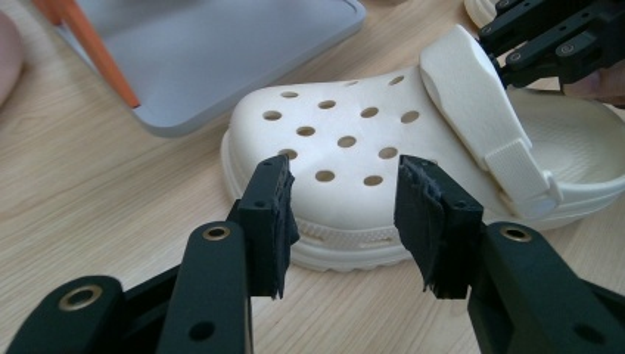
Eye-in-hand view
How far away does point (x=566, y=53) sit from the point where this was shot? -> 15.7 cm, roughly.
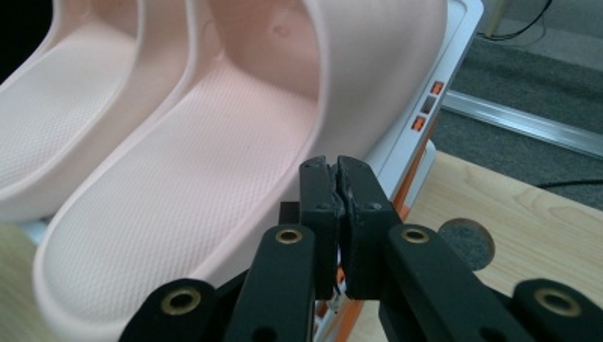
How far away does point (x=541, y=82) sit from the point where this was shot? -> 115.4 cm, roughly.
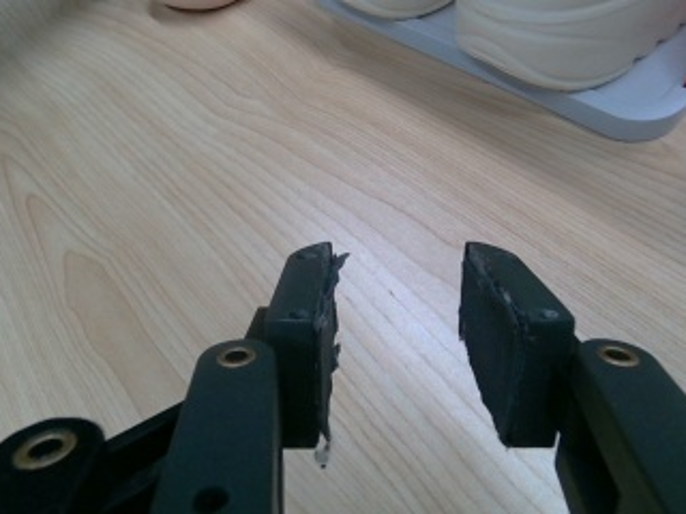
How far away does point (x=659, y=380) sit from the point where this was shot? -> 6.3 cm, roughly.
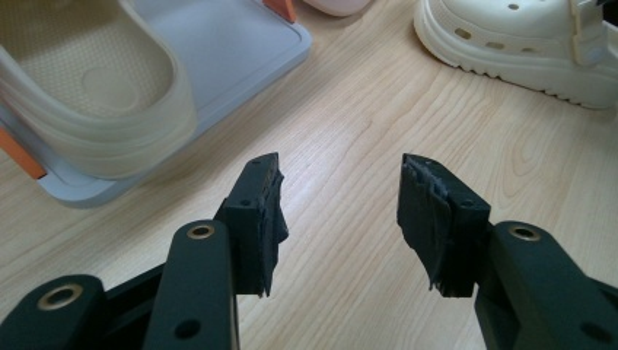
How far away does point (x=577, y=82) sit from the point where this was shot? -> 33.4 cm, roughly.
